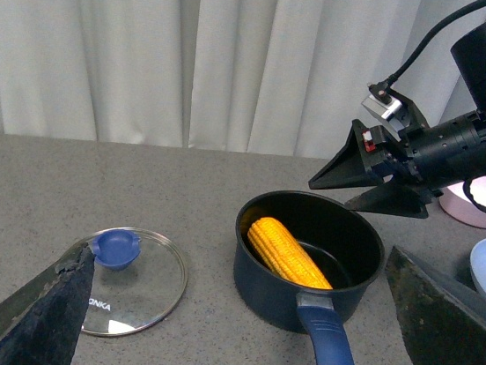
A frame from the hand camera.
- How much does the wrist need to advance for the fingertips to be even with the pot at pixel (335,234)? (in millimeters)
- Roughly 293 millimeters ahead of the tips.
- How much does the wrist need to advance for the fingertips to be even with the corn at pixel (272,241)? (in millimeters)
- Roughly 261 millimeters ahead of the tips.
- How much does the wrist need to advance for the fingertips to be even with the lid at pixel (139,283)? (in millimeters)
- Roughly 236 millimeters ahead of the tips.
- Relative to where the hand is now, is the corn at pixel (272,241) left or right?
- That's right.
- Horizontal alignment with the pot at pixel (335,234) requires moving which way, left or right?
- right
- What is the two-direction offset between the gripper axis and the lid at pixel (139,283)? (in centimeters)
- Go 8.9 centimeters left and 24.4 centimeters down.
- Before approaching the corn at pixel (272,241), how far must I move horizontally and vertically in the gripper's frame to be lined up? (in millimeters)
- Go 72 millimeters right and 198 millimeters down.
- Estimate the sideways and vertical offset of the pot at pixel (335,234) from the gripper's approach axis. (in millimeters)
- Move 162 millimeters right and 213 millimeters down.
